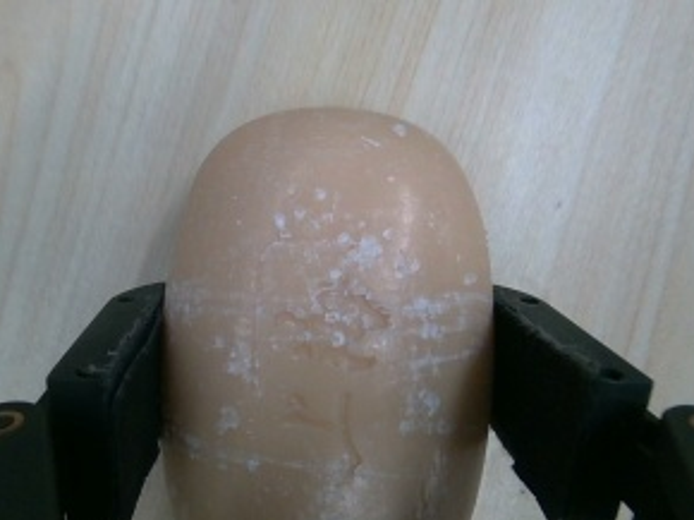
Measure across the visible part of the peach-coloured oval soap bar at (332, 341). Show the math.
Physical size ~ 5.1 cm
Edges: (166, 341), (489, 341)
Apparent size = 489 - 166 = 323 px
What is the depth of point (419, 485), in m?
0.07
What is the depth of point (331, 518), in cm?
7.2
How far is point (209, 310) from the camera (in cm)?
7.7
